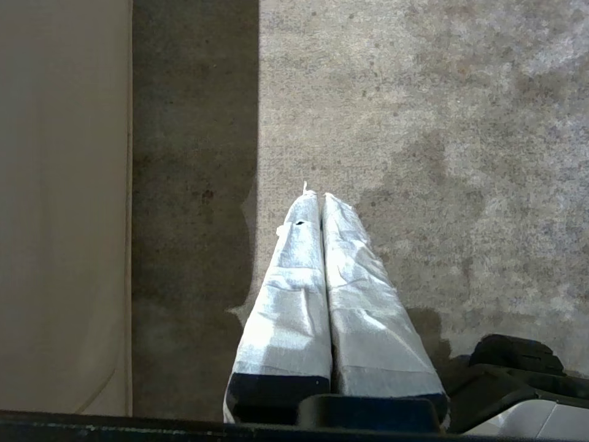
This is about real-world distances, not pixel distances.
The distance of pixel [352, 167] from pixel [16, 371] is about 0.48 m.
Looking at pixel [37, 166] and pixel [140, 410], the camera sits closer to pixel [37, 166].
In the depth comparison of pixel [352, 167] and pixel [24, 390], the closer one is pixel [24, 390].
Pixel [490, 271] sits 0.60 m from the camera.
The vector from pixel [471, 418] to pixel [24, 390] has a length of 0.36 m.
